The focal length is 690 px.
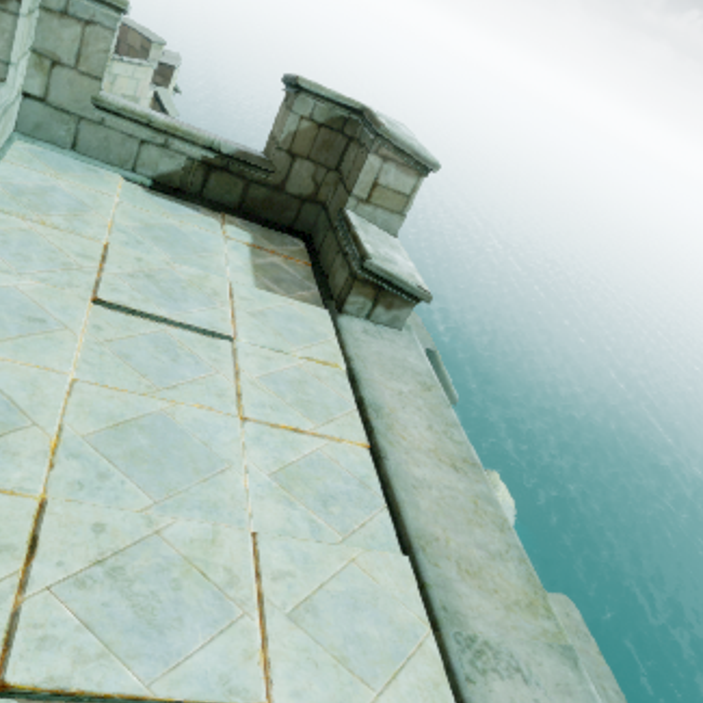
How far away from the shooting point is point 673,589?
2291 inches

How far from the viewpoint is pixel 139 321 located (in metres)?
4.40

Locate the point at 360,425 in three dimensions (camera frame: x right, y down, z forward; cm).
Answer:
(6, 48, 443)

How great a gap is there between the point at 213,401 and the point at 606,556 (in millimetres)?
56606

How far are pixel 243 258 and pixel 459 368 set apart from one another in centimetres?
6919

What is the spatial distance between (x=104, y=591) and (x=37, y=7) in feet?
15.7

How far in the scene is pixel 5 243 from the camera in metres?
4.48

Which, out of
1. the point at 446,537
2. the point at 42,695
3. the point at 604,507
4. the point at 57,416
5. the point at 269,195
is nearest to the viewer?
the point at 42,695

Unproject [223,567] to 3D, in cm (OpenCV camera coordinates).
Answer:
(-54, 93, 297)

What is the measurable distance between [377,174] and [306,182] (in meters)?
0.83

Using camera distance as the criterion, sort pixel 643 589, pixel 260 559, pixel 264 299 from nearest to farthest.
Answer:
pixel 260 559, pixel 264 299, pixel 643 589

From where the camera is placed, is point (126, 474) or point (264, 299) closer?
point (126, 474)

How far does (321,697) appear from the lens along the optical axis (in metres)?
2.63

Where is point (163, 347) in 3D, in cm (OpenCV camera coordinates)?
(-115, -2, 427)

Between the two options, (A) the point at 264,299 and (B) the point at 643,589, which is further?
(B) the point at 643,589

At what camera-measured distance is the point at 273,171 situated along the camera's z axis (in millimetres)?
6526

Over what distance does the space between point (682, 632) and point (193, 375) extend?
5567 centimetres

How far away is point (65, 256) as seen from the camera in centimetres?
466

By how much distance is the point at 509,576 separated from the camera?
3.68m

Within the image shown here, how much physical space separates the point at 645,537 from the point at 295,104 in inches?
2812

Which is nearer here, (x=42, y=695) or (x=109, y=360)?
(x=42, y=695)

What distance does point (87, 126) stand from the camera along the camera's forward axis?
6024mm

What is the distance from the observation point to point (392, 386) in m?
4.95
